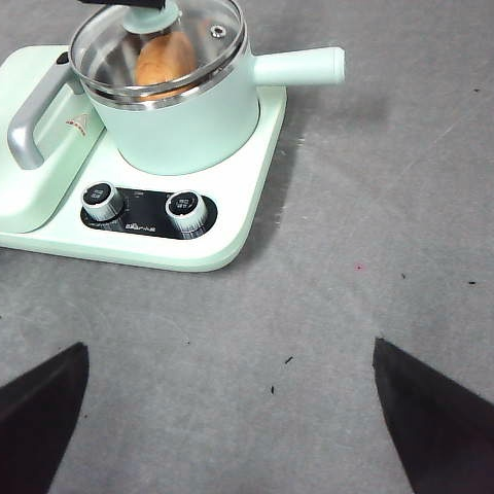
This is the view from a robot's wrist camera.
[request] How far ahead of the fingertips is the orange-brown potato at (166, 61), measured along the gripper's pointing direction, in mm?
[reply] 339mm
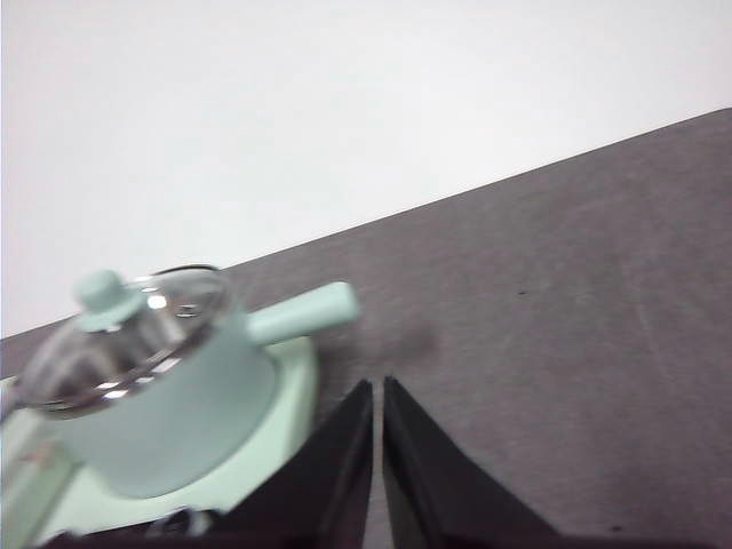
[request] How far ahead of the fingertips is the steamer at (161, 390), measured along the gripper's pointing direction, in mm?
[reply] 169mm
